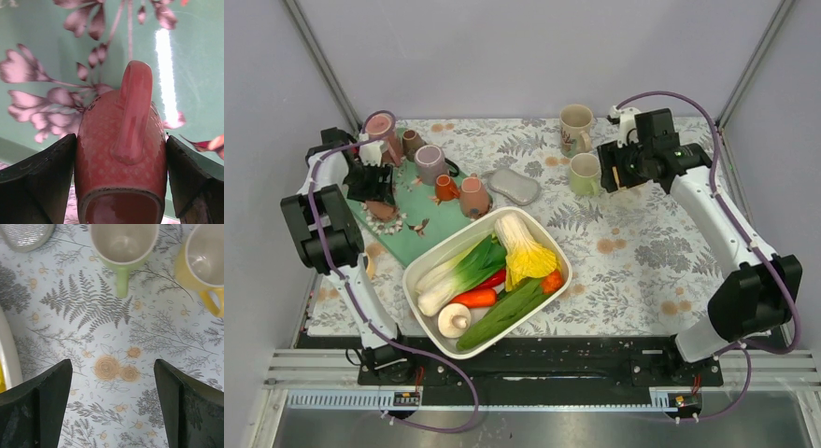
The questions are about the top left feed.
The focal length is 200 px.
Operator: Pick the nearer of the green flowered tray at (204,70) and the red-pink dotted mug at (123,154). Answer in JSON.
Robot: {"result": "red-pink dotted mug"}
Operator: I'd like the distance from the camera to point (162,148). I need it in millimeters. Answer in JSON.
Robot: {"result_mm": 118}
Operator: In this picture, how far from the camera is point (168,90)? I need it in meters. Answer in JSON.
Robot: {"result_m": 0.171}
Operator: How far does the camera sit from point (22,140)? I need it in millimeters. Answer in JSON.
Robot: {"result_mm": 183}
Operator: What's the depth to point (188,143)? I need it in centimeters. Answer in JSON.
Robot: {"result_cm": 19.7}
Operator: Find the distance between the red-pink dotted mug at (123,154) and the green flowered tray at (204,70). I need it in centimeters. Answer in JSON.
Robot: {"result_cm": 11.3}
